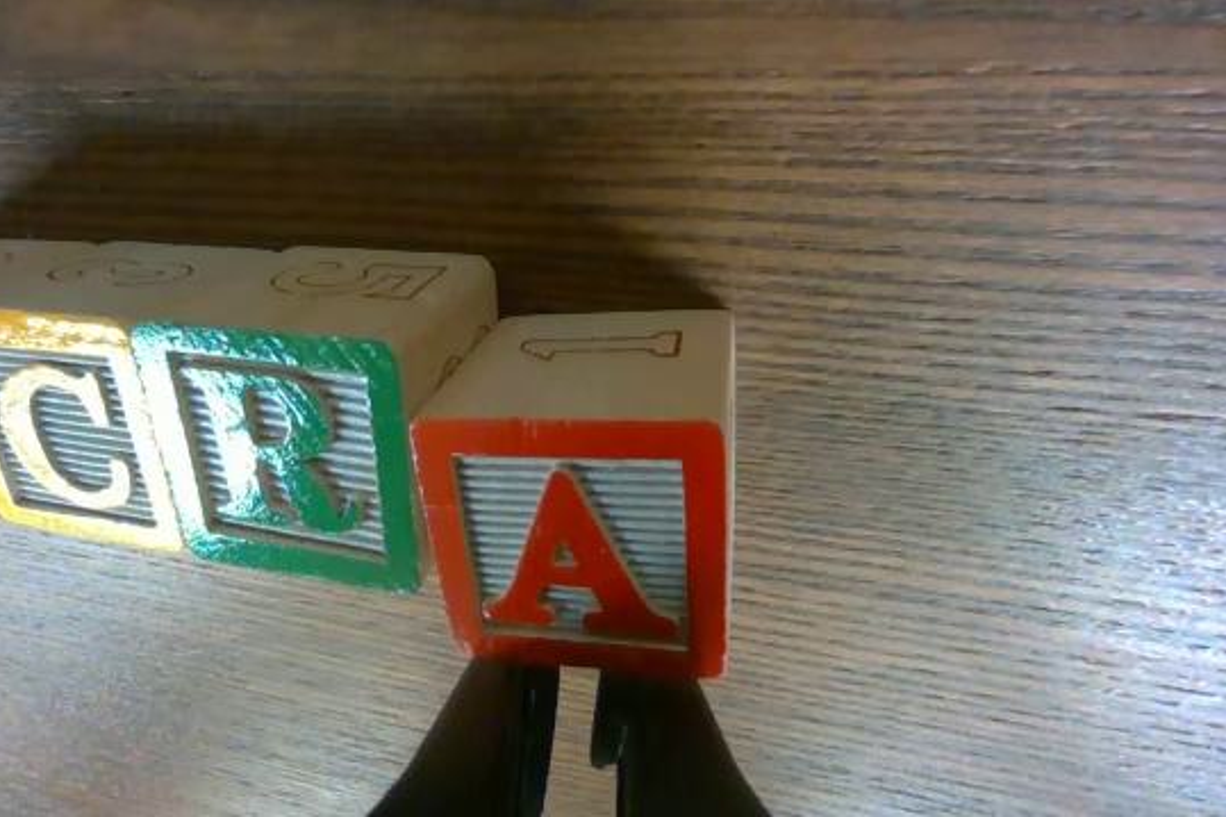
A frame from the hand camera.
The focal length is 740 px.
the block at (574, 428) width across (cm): 3.0
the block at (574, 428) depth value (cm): 6.7
